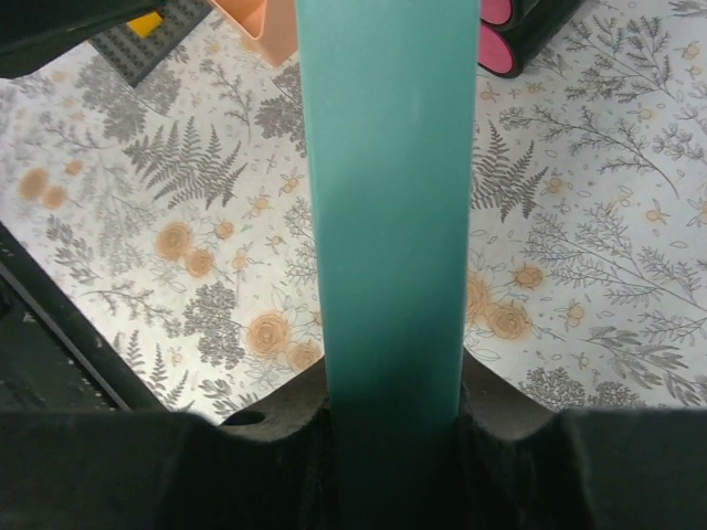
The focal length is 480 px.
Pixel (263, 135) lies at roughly 49.1 centimetres from the camera.
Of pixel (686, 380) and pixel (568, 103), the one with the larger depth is pixel (568, 103).
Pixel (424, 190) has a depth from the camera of 6.1 centimetres.
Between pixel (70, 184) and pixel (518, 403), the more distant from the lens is pixel (70, 184).
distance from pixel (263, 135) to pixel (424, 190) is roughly 45.7 centimetres
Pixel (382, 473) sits 7.9 centimetres from the camera.
